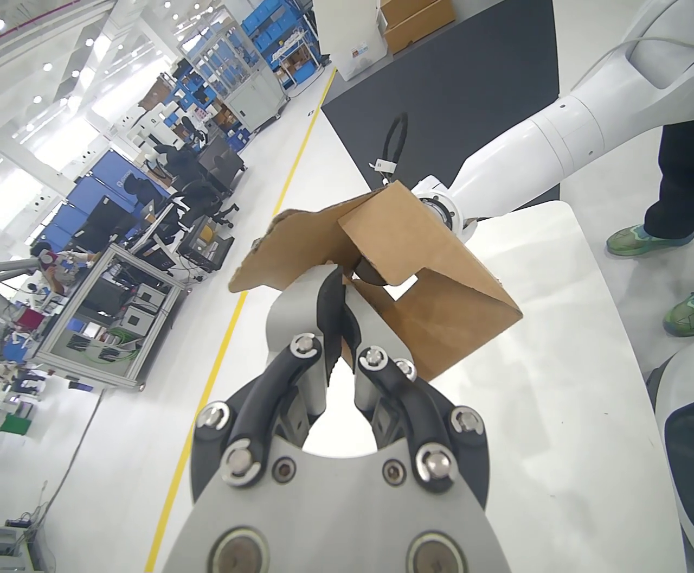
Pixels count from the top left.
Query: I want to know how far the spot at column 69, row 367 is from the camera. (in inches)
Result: 81.2
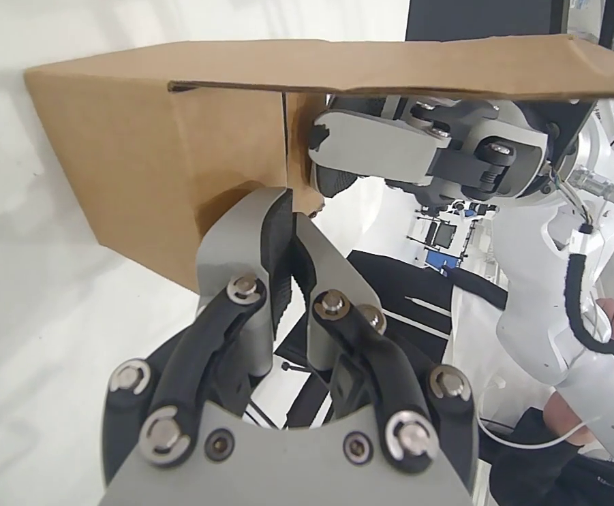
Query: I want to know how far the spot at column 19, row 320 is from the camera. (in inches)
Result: 5.1
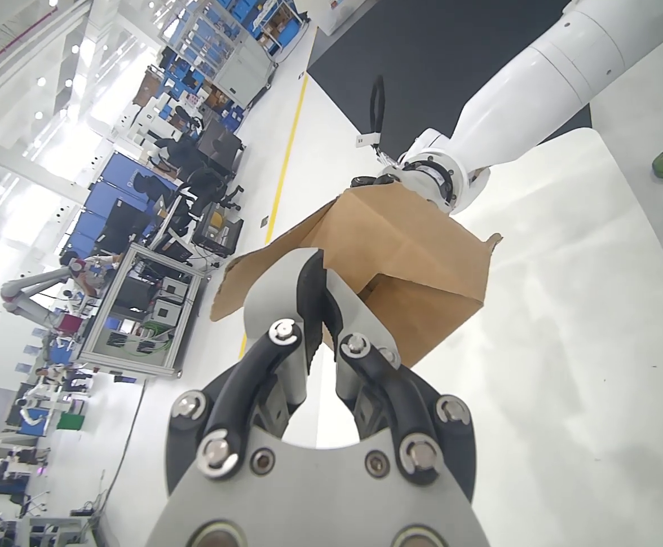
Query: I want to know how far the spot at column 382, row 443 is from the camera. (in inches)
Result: 2.7
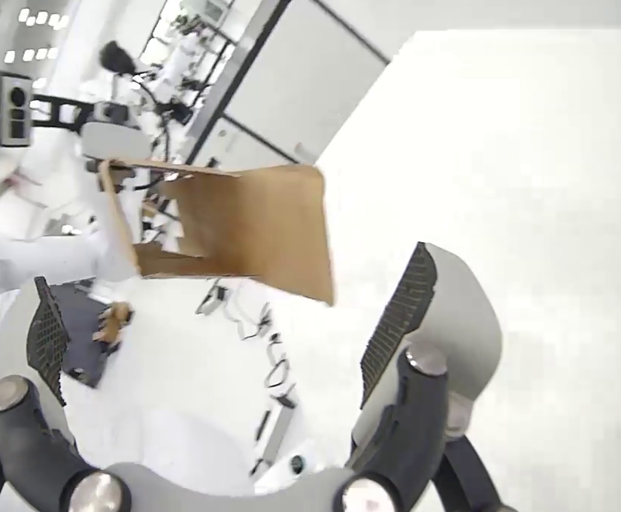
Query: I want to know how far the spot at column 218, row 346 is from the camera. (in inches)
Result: 96.2
